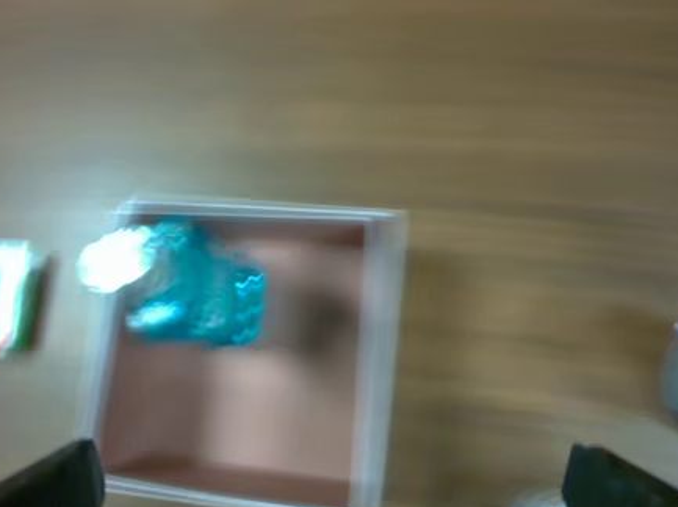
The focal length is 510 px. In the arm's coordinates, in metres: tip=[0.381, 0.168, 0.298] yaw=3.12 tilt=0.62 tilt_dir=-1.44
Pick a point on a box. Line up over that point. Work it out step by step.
Box: pixel (245, 427)
Where the gripper would land: (390, 397)
Gap right in the image ≈ -0.116 m
Gap up in the image ≈ -0.026 m
Image right, in the arm's axes = (cos(yaw), sin(yaw)) = (cos(3.12), sin(3.12)) = (-1.000, 0.022)
Image up, in the arm's axes = (-sin(yaw), cos(yaw)) = (-0.022, -1.000)
Move = gap right · image right + gap up · image up = -0.116 · (-1.000, 0.022) + (-0.026) · (-0.022, -1.000) = (0.117, 0.023) m
Goal = tip + move = (0.381, 0.168) + (0.117, 0.023) = (0.498, 0.191) m
Distance to move = √(0.117² + 0.023²) = 0.119 m
Lined up already (within 0.02 m)? 0.119 ≥ 0.02, so no
